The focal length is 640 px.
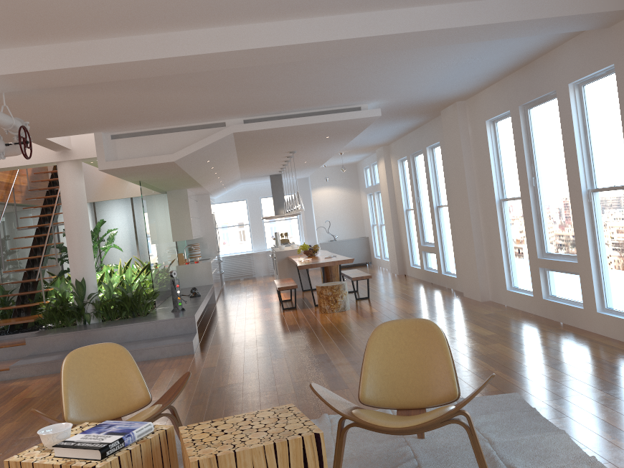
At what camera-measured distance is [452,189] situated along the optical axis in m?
9.20

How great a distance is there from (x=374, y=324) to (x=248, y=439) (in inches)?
210

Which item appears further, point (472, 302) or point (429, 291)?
point (429, 291)

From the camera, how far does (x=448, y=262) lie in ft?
34.4

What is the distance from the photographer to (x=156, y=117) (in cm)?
690

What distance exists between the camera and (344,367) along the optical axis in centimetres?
590

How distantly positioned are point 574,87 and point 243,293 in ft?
29.4

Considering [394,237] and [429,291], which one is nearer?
[429,291]

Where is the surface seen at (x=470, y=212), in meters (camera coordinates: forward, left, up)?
(8.59, -2.13, 0.29)

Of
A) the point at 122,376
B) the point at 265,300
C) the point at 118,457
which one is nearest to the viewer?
the point at 118,457

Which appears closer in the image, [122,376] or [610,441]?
[610,441]

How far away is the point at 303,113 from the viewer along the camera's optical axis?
7739mm

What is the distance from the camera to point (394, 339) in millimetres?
3741

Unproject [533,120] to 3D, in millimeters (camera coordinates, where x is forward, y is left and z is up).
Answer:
(6870, -2376, 1222)

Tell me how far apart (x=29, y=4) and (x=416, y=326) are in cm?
288

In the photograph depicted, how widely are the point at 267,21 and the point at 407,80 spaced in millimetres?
2609

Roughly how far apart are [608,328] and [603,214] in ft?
3.37

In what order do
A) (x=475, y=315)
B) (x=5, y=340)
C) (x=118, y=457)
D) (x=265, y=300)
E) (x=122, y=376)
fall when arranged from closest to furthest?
1. (x=118, y=457)
2. (x=122, y=376)
3. (x=475, y=315)
4. (x=5, y=340)
5. (x=265, y=300)

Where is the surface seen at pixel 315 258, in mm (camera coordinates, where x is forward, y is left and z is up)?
(11133, -55, -419)

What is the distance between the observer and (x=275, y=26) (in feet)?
14.5

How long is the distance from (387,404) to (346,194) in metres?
13.7

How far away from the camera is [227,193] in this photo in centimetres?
1737

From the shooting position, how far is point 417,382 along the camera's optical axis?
11.8 feet
